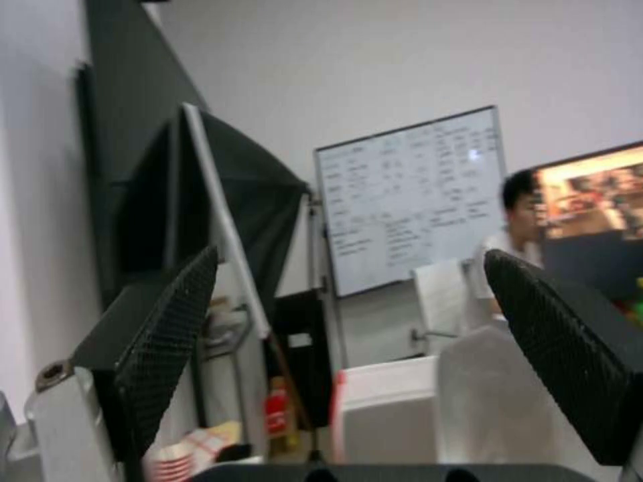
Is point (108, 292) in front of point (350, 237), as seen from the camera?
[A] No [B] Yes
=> [B]
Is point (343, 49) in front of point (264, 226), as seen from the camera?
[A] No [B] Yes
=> [A]
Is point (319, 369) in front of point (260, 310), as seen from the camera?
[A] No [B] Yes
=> [A]
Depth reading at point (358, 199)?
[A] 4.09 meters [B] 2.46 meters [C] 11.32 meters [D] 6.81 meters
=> [B]
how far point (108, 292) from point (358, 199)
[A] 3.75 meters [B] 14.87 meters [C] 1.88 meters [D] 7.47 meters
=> [C]
